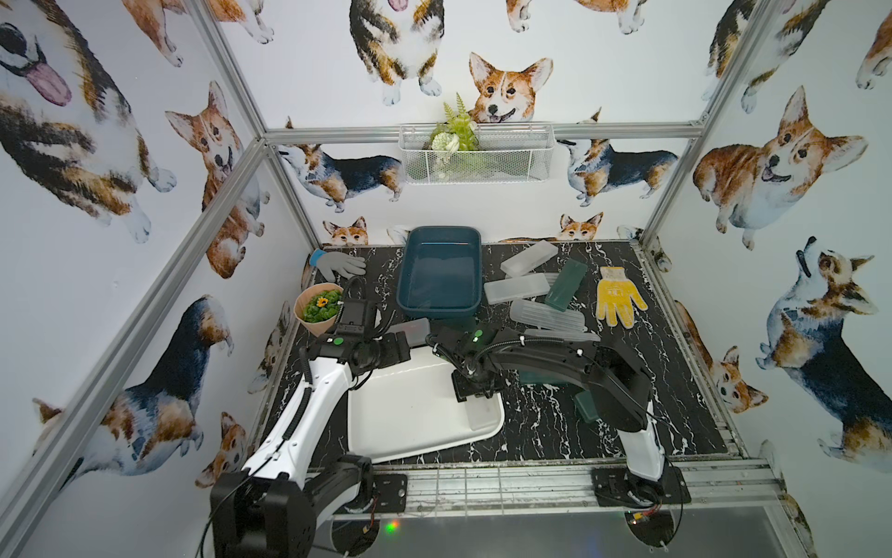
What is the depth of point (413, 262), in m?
1.17
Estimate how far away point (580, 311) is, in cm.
105.3
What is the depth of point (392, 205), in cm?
115.7
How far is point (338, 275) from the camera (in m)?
1.16
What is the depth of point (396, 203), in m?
1.16
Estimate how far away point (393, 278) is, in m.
1.15
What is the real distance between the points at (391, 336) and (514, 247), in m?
0.64
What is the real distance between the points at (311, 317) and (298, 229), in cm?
38.7
